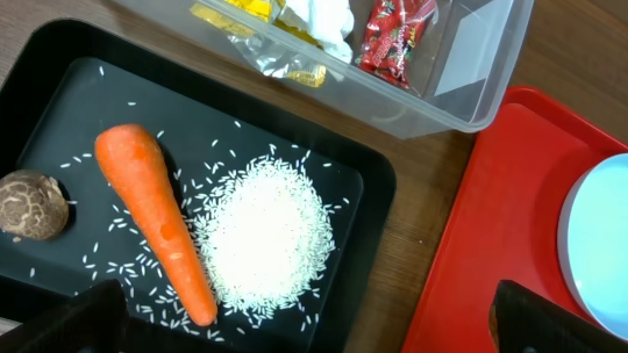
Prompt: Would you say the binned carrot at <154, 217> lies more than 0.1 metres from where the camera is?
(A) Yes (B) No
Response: (A)

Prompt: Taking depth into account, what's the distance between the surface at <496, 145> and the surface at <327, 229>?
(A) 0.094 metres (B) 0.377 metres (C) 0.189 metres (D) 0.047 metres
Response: (C)

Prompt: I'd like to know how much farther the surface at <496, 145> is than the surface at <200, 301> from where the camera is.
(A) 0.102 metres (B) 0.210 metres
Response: (A)

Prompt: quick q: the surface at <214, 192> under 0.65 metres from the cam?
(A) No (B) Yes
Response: (B)

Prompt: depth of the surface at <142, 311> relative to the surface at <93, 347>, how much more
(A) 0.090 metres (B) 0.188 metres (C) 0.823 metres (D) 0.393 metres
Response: (B)

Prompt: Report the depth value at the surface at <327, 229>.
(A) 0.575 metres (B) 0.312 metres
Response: (B)

